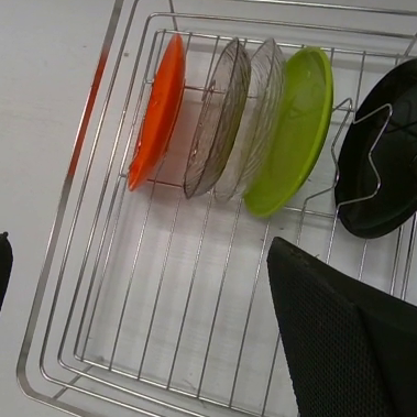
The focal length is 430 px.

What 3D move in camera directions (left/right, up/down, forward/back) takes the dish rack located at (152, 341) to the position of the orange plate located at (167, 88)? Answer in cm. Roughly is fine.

right by 1 cm, up by 23 cm, back by 10 cm

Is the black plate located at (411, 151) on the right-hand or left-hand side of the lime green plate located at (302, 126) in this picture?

right

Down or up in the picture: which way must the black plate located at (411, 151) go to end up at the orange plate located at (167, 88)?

up

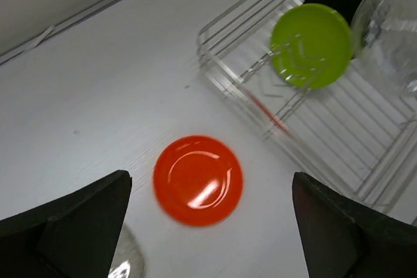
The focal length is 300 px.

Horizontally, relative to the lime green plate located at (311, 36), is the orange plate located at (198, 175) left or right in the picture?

left

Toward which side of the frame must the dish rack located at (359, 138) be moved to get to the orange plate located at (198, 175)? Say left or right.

left

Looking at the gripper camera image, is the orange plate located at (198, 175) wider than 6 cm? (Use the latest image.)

yes

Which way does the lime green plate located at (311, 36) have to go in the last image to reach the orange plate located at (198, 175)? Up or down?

down

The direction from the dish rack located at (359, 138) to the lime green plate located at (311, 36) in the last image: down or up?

up

